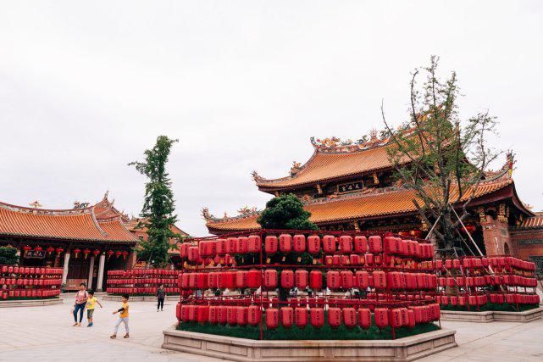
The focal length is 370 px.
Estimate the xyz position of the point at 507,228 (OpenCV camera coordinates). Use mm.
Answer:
(13210, 2652, 20594)

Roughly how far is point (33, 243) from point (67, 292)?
5.40m

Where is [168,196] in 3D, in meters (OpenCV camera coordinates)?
(-7.62, 1.12, 27.17)

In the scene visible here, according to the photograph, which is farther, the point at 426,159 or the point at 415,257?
the point at 426,159

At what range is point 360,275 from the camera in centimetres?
849

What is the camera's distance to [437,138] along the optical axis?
15.4 metres

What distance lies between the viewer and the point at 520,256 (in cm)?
2033

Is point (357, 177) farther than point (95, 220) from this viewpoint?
No

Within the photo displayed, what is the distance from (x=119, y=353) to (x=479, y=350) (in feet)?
26.3

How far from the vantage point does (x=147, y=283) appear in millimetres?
24594

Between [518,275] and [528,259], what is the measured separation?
236 inches

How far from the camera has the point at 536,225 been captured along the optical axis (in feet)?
66.0

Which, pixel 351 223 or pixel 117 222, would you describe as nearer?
pixel 351 223

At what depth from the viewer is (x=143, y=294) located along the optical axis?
963 inches

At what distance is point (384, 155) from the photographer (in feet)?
86.0

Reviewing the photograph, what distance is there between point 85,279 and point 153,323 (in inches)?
900

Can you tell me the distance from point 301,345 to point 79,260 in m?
30.6

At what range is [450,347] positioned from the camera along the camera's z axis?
28.6ft

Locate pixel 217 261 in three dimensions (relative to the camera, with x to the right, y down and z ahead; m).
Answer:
(-1.52, 2.26, 10.33)

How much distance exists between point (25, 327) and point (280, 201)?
30.2 ft

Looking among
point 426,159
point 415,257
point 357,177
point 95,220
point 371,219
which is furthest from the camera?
point 95,220

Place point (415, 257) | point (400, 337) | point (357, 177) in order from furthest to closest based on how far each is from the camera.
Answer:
point (357, 177) → point (415, 257) → point (400, 337)

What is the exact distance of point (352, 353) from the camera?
7.24 m
